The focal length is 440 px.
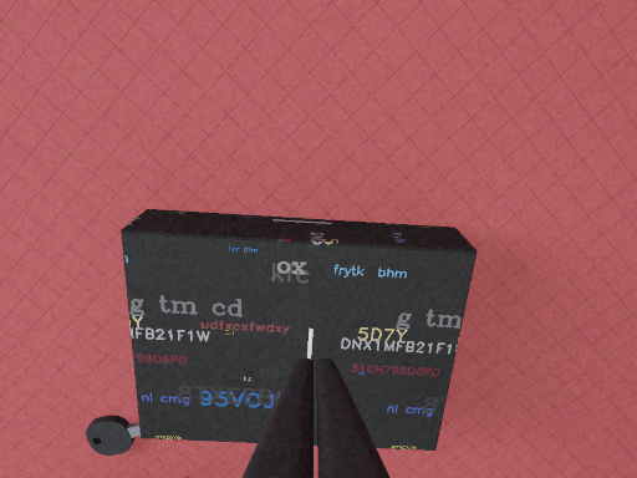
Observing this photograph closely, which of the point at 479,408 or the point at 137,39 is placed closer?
the point at 137,39

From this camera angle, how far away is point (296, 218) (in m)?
0.17

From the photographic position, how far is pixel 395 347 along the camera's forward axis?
0.530 ft

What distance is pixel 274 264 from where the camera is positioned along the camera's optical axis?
14.9 centimetres

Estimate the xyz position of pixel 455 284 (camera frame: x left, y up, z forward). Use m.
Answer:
(-0.048, -0.016, 0.153)

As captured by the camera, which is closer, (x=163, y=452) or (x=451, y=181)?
(x=451, y=181)

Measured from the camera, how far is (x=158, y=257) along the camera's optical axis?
14.8 centimetres

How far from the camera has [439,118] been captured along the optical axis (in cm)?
15.9

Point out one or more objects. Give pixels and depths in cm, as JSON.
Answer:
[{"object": "box", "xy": [284, 306], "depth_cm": 15.5}, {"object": "key", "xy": [112, 435], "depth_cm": 20.3}]

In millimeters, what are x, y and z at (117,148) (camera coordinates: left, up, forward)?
(74, 33, 161)

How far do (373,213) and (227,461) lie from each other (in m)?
0.14

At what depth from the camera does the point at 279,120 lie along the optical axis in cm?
15.8

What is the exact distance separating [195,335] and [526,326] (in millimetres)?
138

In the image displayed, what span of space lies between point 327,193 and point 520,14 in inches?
3.50

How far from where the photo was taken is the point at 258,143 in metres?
0.16

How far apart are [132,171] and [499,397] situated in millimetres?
186

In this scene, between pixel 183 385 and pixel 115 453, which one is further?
pixel 115 453

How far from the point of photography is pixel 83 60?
0.494ft
